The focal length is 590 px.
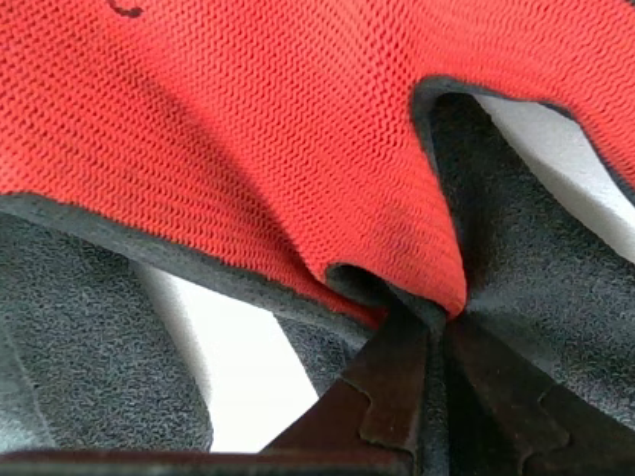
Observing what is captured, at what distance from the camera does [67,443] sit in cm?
11.3

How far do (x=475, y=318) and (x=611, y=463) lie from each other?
0.07 meters

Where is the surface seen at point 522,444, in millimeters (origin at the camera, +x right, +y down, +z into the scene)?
(21, 21, 58)

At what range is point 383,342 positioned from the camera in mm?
86

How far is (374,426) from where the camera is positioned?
0.06 metres

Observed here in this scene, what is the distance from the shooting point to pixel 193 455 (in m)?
0.04

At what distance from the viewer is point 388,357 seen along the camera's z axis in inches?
3.16

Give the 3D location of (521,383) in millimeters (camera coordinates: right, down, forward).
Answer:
(25, 18, 71)

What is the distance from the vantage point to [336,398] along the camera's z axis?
0.226 ft

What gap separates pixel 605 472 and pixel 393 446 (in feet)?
0.07

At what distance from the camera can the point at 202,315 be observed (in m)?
0.12

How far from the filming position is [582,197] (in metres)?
0.10

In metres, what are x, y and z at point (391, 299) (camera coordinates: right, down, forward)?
(0.013, 0.011, 0.105)

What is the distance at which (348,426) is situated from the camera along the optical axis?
0.205 feet
